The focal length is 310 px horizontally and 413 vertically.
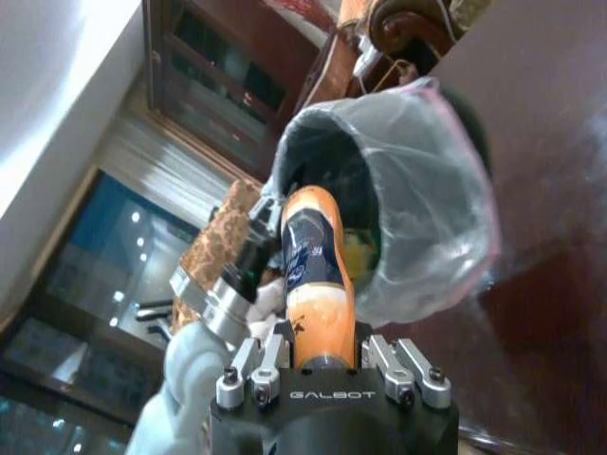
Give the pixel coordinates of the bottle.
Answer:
[313,264]

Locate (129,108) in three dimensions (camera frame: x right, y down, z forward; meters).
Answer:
(-1.894, -1.009, 3.298)

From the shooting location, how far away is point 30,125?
217.5 cm

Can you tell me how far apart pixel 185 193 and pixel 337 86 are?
2222mm

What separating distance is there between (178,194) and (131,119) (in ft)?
2.51

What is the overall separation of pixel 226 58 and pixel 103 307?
7.030 feet

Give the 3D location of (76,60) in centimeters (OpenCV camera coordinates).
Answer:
(-181.6, -103.0, 242.7)

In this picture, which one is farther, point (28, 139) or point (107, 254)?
point (107, 254)

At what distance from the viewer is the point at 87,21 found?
8.347ft

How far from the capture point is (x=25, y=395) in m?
2.57

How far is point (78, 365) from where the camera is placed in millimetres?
2769

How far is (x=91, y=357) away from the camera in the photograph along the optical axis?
2809 mm

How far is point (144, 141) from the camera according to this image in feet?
10.98

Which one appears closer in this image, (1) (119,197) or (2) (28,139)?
(2) (28,139)

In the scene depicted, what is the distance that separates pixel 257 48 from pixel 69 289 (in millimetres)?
2430

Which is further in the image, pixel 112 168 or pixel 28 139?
pixel 112 168

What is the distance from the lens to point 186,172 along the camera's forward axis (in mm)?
3492

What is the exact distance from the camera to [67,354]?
2760 mm
